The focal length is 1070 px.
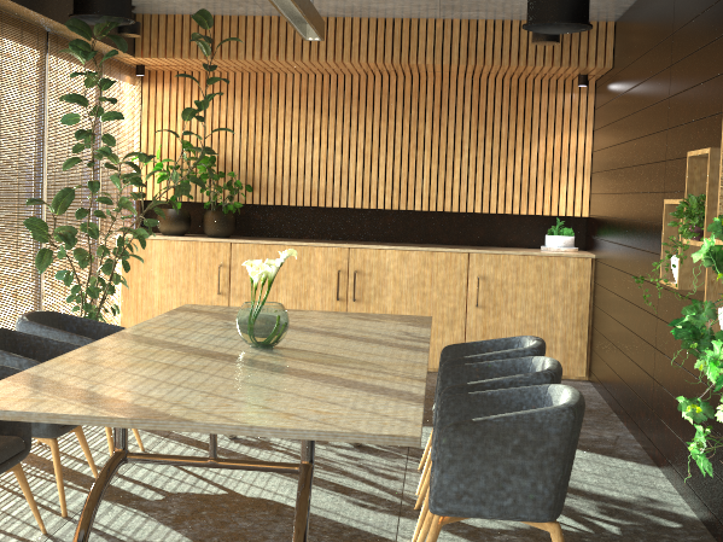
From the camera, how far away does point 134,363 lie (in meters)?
5.12

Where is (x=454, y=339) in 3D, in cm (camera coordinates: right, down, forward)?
(94, 70, 1099)

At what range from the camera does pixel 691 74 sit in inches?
272

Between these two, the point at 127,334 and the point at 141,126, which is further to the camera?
the point at 141,126

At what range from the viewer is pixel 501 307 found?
35.9 ft

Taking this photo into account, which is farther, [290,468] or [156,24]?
[156,24]

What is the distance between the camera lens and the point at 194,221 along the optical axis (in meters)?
11.9

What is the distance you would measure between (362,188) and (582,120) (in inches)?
96.0

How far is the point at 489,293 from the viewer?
10.9m

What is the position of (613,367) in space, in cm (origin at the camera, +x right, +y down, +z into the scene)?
(219, 84, 943)

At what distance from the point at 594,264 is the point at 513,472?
6.56 m

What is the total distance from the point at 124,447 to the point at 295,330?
2.11 m

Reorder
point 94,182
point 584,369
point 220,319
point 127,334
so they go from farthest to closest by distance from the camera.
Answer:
point 584,369 → point 94,182 → point 220,319 → point 127,334

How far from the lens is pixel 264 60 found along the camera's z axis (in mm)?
10459

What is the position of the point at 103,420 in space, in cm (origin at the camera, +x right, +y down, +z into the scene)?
(-96, 55, 393)

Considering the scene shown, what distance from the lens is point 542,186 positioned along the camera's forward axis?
37.5 ft

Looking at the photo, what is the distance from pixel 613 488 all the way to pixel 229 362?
2866 millimetres

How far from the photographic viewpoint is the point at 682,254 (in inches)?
220

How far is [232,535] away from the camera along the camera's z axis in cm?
553

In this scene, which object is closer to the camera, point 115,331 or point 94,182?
point 115,331

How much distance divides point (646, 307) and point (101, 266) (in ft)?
15.0

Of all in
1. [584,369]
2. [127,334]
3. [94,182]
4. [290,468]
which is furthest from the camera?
[584,369]

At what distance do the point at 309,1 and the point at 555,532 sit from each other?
12.3ft
